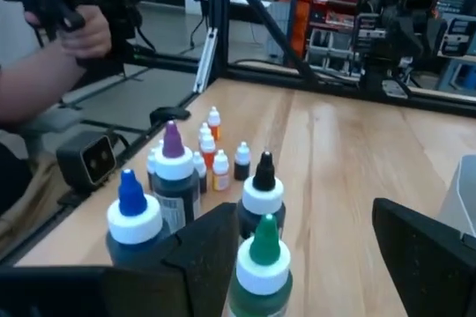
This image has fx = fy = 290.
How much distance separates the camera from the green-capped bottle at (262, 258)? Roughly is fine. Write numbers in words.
five inches
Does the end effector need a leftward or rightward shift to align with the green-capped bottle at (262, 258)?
left
